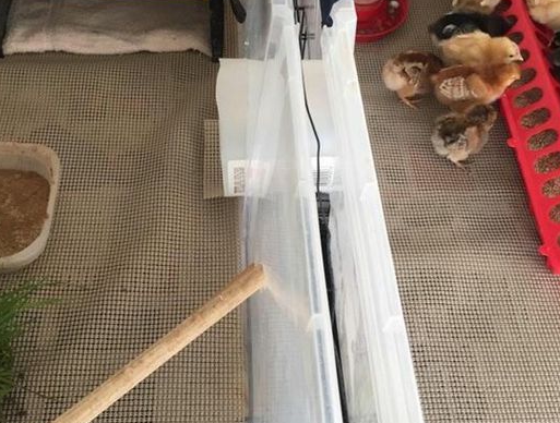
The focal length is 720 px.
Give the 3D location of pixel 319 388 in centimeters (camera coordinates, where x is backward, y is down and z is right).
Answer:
(-64, 16, 3)

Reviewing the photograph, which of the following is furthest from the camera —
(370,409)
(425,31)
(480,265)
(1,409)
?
(425,31)

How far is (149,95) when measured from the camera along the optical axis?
51.5 inches

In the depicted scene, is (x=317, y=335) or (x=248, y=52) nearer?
(x=317, y=335)

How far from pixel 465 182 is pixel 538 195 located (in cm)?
12

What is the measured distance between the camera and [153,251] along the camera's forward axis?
3.67 ft

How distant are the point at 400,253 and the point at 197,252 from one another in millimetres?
325

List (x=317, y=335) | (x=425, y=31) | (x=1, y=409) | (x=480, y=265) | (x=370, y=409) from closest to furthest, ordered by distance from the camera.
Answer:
(x=317, y=335)
(x=370, y=409)
(x=1, y=409)
(x=480, y=265)
(x=425, y=31)

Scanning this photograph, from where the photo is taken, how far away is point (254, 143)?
107cm

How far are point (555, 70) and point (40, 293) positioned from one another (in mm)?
964

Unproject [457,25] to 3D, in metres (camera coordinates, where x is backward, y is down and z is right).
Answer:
(-1.28, -0.34, 0.32)

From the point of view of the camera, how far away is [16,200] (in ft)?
3.81

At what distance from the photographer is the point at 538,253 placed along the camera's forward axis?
3.86ft

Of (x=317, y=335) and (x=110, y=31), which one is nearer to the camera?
(x=317, y=335)

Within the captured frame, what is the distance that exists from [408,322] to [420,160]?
32cm

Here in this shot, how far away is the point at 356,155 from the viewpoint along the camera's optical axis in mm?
831

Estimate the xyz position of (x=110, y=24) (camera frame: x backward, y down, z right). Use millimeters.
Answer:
(-1353, -358, -323)

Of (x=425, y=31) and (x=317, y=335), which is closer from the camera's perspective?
(x=317, y=335)

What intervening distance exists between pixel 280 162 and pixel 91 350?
399 millimetres

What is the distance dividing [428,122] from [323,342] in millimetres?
742

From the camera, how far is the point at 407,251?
116 centimetres

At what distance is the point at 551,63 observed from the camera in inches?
51.2

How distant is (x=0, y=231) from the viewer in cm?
112
